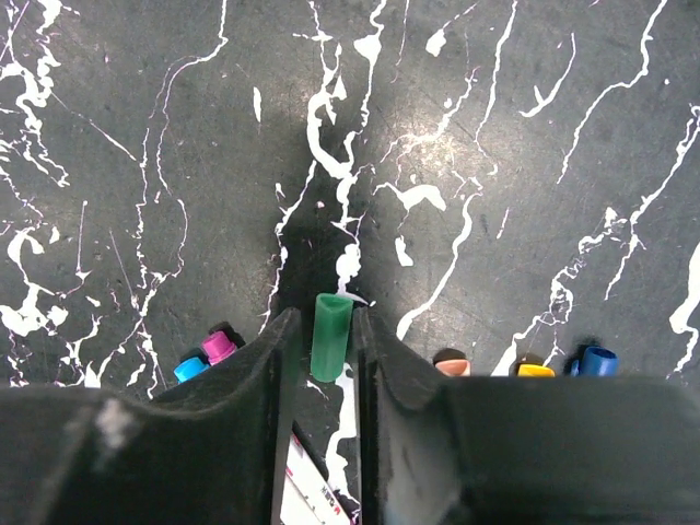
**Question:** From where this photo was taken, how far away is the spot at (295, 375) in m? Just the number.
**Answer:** 0.146

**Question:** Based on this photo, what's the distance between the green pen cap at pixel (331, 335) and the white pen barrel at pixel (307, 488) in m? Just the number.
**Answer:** 0.068

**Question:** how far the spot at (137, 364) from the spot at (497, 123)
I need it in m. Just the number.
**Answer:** 0.157

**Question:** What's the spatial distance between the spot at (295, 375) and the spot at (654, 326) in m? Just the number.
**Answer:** 0.135

